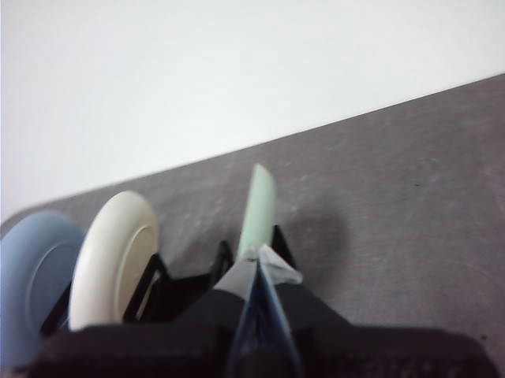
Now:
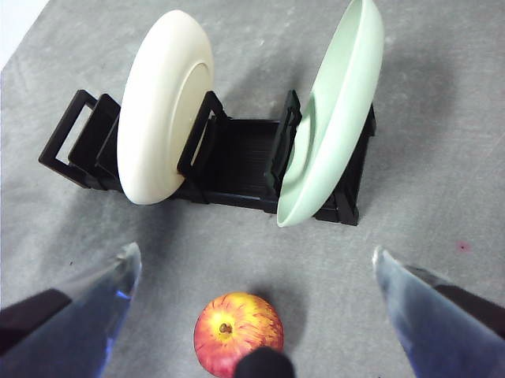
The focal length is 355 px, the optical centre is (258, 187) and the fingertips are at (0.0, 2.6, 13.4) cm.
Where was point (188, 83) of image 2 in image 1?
[136, 239]
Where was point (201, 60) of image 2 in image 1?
[147, 225]
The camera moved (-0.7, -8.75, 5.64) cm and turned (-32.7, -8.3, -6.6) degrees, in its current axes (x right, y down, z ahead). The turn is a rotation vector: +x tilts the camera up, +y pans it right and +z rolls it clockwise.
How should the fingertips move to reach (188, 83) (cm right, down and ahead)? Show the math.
Same point in image 1: (136, 239)
Lens distortion: small
Without the rotation = (136, 239) rotated by (32.7, 8.3, 6.6) degrees = (191, 16)
Disparity in y = 16 - 83 = -67 px
Pixels from centre = 16 - 187 = -171 px
Depth = (focal length * move down - pixels from centre * move ahead) / disparity = (355 * (-8.75) - (-171) * 5.64) / (-67) = (-3106.25 - (-964.44)) / (-67) = -2141.81 / (-67) = 32.0 cm
Right of the camera = (x - centre x) * depth / focal length = (188 - 258) * 32.0 / 355 = -6.3 cm
Down from the camera = (y - centre y) * depth / focal length = (83 - 187) * 32.0 / 355 = -9.4 cm
From the fingertips = (right, down, depth) - fingertips = (-6.3, -9.4, 32.0) - (0.0, 2.6, 13.4) = (-6.3, -12.0, 18.6) cm
Would the fingertips close on that exact spot? no
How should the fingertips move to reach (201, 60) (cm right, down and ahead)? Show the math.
Same point in image 1: (147, 225)
Lens distortion: small
Without the rotation = (147, 225) rotated by (32.7, 8.3, 6.6) degrees = (202, 0)
Disparity in y = 0 - 60 = -60 px
Pixels from centre = 0 - 187 = -187 px
Depth = (focal length * move down - pixels from centre * move ahead) / disparity = (355 * (-8.75) - (-187) * 5.64) / (-60) = (-3106.25 - (-1054.68)) / (-60) = -2051.57 / (-60) = 34.2 cm
Right of the camera = (x - centre x) * depth / focal length = (201 - 258) * 34.2 / 355 = -5.5 cm
Down from the camera = (y - centre y) * depth / focal length = (60 - 187) * 34.2 / 355 = -12.2 cm
From the fingertips = (right, down, depth) - fingertips = (-5.5, -12.2, 34.2) - (0.0, 2.6, 13.4) = (-5.5, -14.8, 20.8) cm
Would the fingertips close on that exact spot? no
